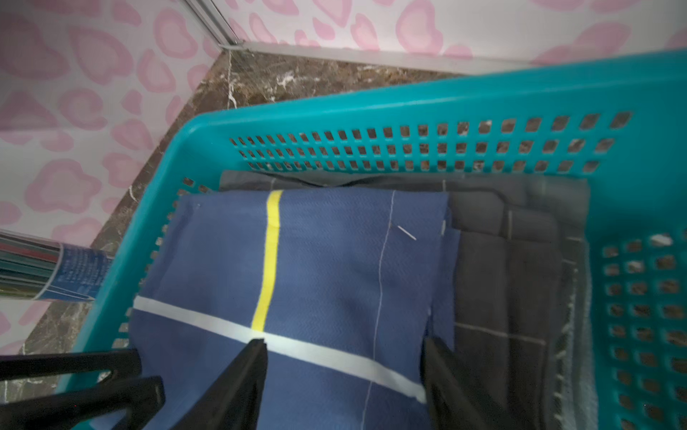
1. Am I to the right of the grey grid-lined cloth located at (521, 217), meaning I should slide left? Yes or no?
no
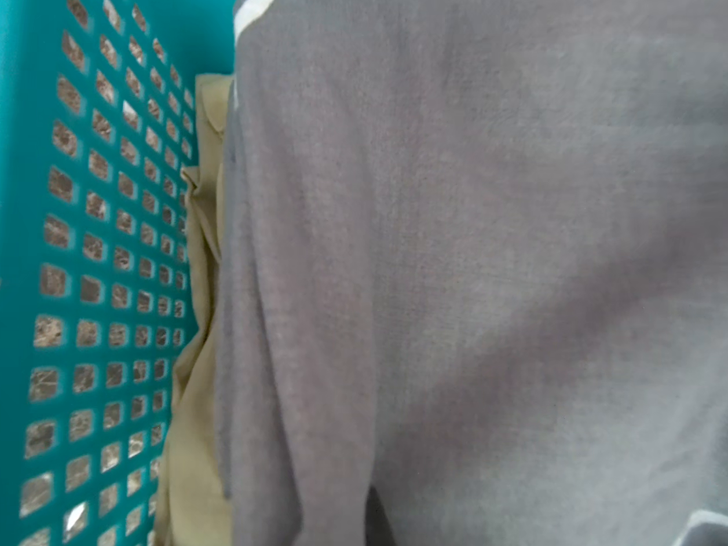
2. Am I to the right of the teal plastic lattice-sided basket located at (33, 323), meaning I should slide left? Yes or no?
yes
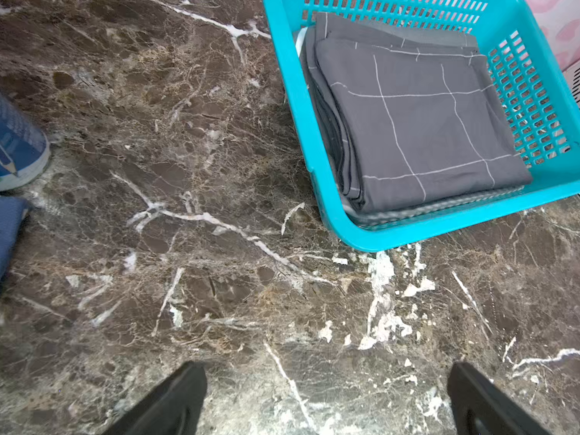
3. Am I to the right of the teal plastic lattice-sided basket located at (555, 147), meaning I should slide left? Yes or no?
no
